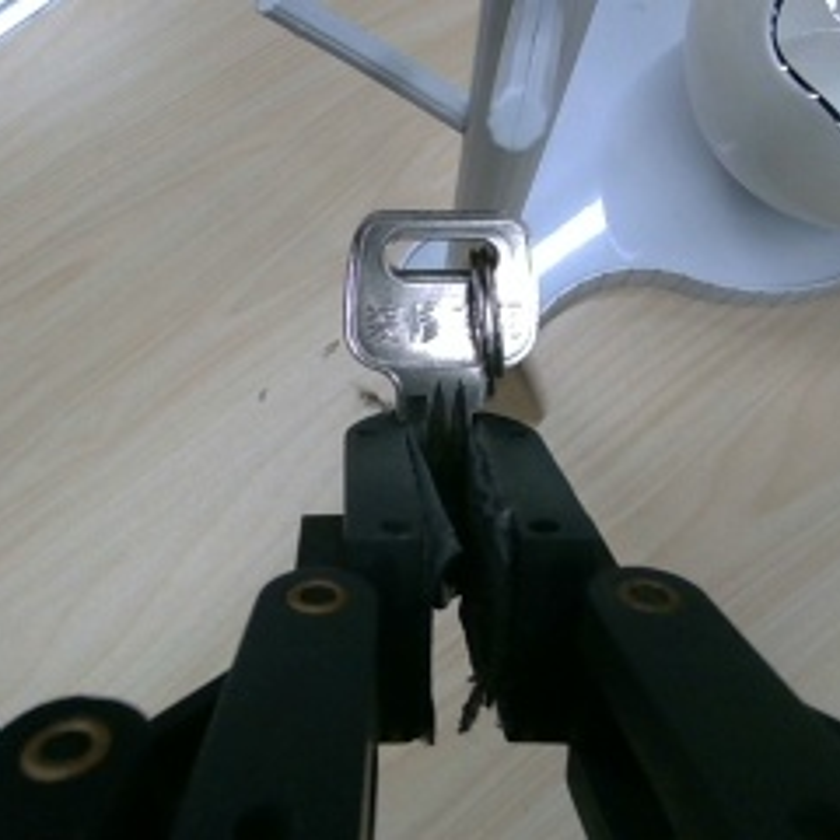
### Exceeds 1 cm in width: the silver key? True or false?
true

